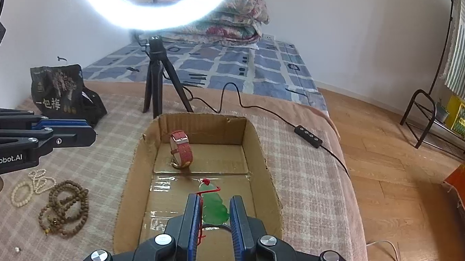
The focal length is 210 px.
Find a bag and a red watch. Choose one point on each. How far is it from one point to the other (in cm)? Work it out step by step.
Bag: at (59, 94), depth ≈ 39.3 cm
Red watch: at (180, 147), depth ≈ 29.7 cm
Difference in the image plane ≈ 34.1 cm
Depth difference = 39.3 - 29.7 = 9.6 cm
Distance = √(difference in the image plane² + depth difference²) = √(34.1² + 9.6²) = 35.4 cm
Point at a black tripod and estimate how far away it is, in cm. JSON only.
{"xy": [159, 63], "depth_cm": 35.1}
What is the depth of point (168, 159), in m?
0.35
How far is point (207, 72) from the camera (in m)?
0.72
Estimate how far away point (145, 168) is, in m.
0.30
